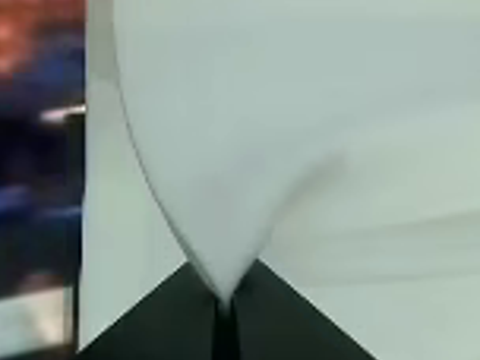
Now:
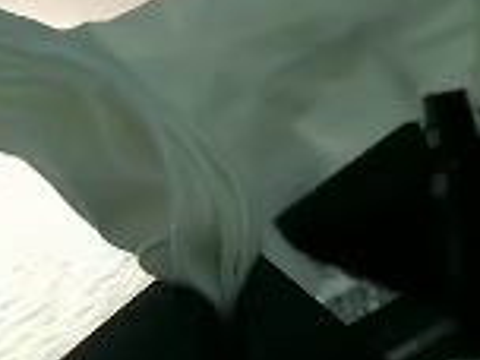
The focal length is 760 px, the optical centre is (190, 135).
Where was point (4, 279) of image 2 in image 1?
out of view
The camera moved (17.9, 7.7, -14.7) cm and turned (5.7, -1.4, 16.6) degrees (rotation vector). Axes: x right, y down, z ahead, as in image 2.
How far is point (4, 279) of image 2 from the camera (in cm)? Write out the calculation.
Match in image 1: out of view, so can't triangulate
Depth by eye ≈ 40.7 cm
